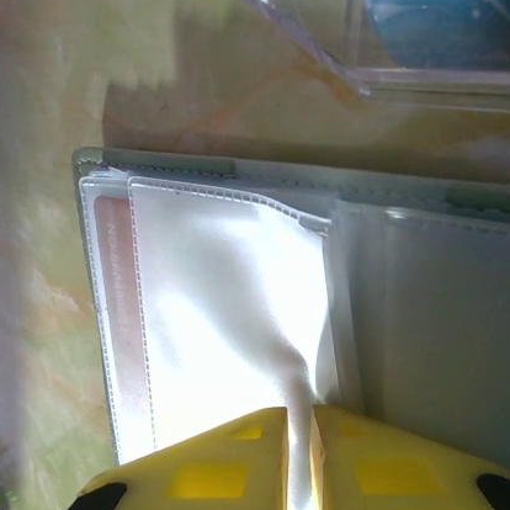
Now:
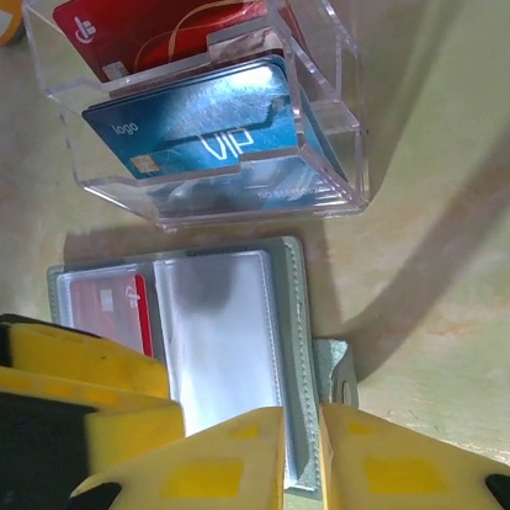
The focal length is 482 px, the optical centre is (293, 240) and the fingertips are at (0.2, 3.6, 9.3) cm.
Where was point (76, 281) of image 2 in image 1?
[107, 198]
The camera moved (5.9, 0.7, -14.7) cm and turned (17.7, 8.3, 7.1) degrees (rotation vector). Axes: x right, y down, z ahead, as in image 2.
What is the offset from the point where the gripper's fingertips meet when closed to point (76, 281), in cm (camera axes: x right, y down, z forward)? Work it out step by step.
Match in image 1: (107, 198)
Lens distortion: small
Corrected for the turn = (107, 198) rotated by (-17.7, -8.3, -7.1) degrees = (19, 382)
Parallax in y = 382 − 281 = 101 px
Pixels from centre = 382 − 240 = 142 px
Depth = (focal length × move down − pixels from centre × move ahead) / parallax = (482 × 0.7 − 142 × (-14.7)) / 101 = (337.4 − (-2087.4)) / 101 = 2424.8 / 101 = 24.0 cm
Right of the camera = (x − centre x) × depth / focal length = (76 − 293) × 24.0 / 482 = -10.8 cm
Down from the camera = (y − centre y) × depth / focal length = (281 − 240) × 24.0 / 482 = 2.0 cm
From the fingertips = (right, down, depth) − fingertips = (-10.8, 2.0, 24.0) − (0.2, 3.6, 9.3) = (-11.0, -1.6, 14.7) cm
Would the fingertips close on that exact spot? no
